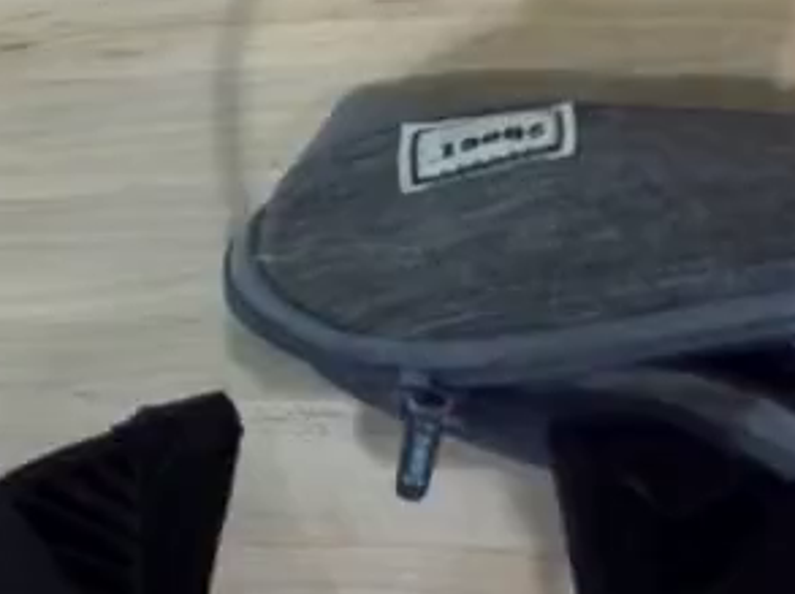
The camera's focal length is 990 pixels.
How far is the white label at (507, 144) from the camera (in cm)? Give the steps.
True size ~ 3.7 cm
Endpoints: (399, 159), (574, 136)
Size in the image = sqrt((574 - 399)**2 + (159 - 136)**2) = 177 px
Distance = focal length * true size / size in the image = 990 * 3.7 / 177 = 20.7 cm
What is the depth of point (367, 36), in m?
0.246
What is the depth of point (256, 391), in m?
0.283
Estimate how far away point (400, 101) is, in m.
0.244
